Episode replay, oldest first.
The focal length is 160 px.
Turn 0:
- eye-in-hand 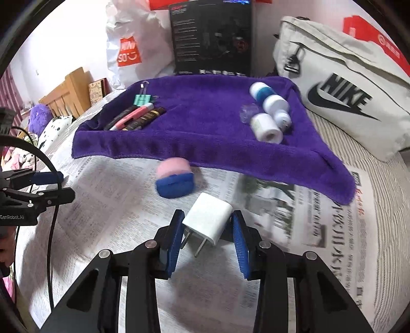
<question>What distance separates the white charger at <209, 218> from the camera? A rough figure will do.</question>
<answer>10 cm</answer>
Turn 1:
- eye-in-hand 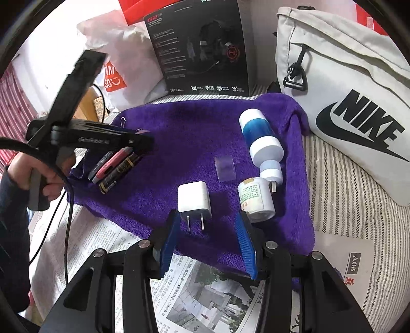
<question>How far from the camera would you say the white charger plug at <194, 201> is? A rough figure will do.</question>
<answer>13 cm</answer>
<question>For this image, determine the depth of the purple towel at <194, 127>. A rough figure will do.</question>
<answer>24 cm</answer>
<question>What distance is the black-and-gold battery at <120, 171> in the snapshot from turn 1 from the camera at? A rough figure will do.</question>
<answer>20 cm</answer>
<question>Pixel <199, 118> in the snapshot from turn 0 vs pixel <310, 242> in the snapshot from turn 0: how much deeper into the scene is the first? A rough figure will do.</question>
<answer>11 cm</answer>
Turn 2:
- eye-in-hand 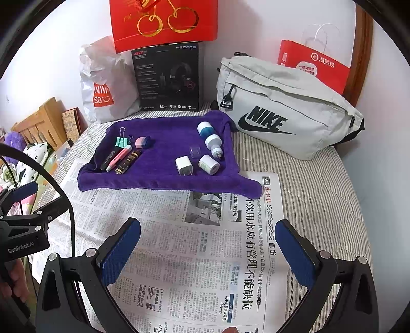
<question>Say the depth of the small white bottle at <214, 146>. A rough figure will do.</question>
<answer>34 cm</answer>
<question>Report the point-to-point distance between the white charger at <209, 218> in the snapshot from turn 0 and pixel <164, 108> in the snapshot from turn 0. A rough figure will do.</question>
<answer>21 cm</answer>
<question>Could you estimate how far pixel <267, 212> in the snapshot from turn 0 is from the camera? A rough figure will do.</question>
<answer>13 cm</answer>
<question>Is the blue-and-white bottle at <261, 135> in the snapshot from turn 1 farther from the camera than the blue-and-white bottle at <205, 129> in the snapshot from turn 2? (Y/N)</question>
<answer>N</answer>
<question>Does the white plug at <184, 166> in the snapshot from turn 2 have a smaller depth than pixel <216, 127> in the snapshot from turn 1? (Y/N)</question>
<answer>N</answer>
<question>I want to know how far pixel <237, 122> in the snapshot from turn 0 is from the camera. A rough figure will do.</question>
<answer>21 cm</answer>
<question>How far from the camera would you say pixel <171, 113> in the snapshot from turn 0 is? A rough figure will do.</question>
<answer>23 cm</answer>
